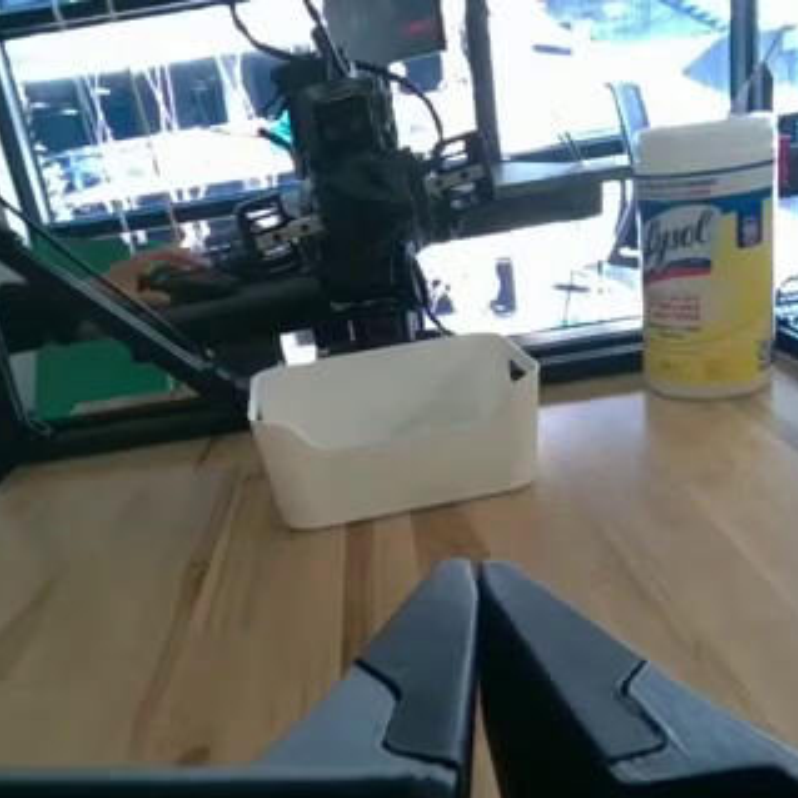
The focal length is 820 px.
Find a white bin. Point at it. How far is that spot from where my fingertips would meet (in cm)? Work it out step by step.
Where the fingertips would meet: at (485, 593), depth ~ 10.9 cm
White bin: at (366, 466), depth ~ 52.8 cm
Forward = object depth - fingertip depth = 52.8 - 10.9 = 41.9 cm
Right of the fingertips ~ -3.7 cm
Down from the fingertips ~ -1.1 cm
Total distance = sqrt(forward**2 + right**2 + down**2) = sqrt(41.9**2 + (-3.7)**2 + (-1.1)**2) = 42.1 cm
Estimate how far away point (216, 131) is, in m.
3.534
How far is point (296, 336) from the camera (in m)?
1.106
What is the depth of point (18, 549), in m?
0.586
